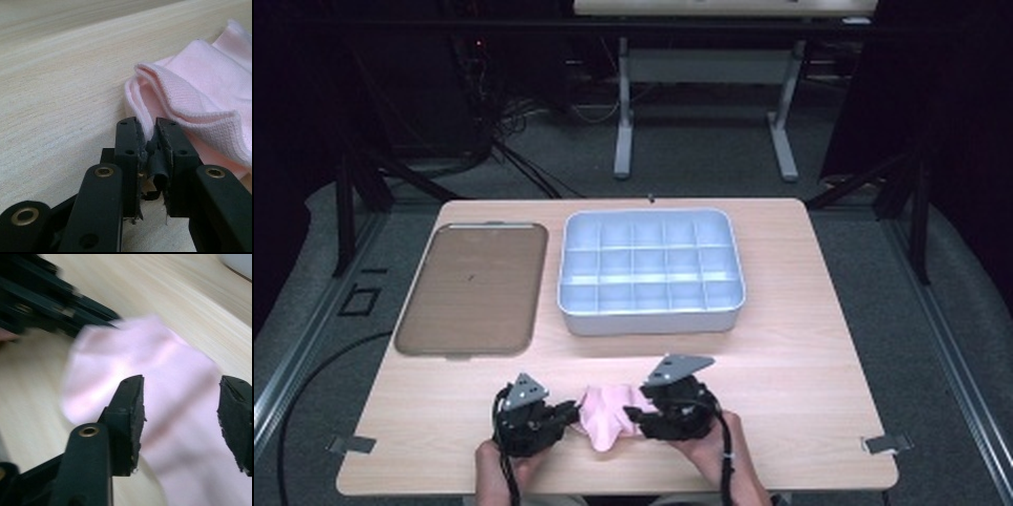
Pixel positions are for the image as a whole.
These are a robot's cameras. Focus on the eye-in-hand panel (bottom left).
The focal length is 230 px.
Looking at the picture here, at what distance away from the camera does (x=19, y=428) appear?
0.185 metres

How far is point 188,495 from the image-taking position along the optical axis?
0.440 feet

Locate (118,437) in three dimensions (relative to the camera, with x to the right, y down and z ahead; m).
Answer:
(-0.002, 0.018, 0.073)

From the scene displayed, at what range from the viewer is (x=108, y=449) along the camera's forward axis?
0.063 m

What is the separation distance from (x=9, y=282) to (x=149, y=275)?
0.433ft

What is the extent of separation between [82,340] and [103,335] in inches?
0.62

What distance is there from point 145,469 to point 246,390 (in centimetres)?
9.4

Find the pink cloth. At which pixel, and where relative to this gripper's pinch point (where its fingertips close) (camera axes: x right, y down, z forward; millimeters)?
(150, 359), offset (-8, -21, 57)

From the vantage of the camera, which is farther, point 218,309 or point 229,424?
point 218,309

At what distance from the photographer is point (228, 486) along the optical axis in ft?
0.401

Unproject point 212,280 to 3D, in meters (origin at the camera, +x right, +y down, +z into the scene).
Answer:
(0.085, -0.097, 0.212)

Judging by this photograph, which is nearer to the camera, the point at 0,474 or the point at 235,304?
the point at 0,474

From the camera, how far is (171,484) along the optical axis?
140 millimetres

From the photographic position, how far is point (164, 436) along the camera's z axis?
15.1 cm

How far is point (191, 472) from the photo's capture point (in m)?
0.139

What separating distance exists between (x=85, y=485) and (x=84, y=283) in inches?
9.32

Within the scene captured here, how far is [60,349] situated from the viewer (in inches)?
8.40
